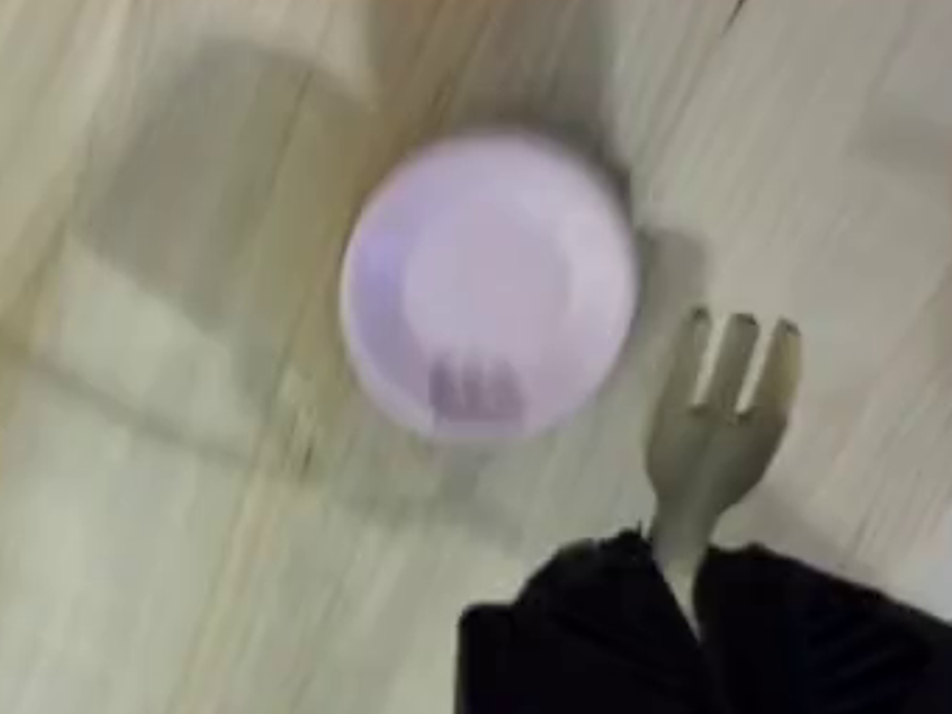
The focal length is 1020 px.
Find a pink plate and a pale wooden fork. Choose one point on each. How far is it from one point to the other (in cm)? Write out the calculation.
Pink plate: pixel (488, 281), depth ~ 27.7 cm
Pale wooden fork: pixel (718, 427), depth ~ 19.9 cm
Gap across the image ~ 6.1 cm
Depth gap = 27.7 - 19.9 = 7.8 cm
Straight-line distance = sqrt(gap across the image**2 + depth gap**2) = sqrt(6.1**2 + 7.8**2) = 9.9 cm
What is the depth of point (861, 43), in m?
0.262
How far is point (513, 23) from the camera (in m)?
0.254
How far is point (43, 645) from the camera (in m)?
0.323
